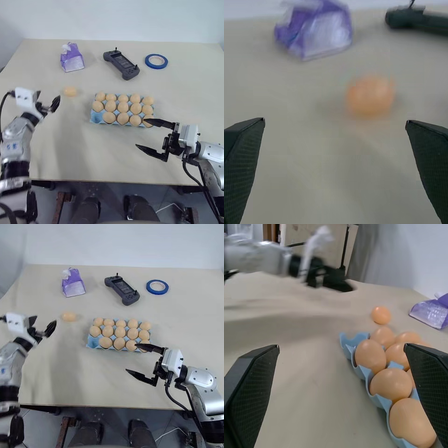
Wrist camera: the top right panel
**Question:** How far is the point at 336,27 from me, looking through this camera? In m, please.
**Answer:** 0.335 metres.

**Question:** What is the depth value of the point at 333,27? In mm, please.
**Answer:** 333 millimetres.

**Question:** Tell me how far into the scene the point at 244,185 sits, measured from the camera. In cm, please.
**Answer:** 7.1 centimetres.

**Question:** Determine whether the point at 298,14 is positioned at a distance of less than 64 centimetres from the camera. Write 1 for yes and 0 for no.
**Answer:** 1

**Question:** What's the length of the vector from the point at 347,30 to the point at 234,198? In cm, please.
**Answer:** 32.7 centimetres.

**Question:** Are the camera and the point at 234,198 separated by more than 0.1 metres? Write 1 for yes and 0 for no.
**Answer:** 0

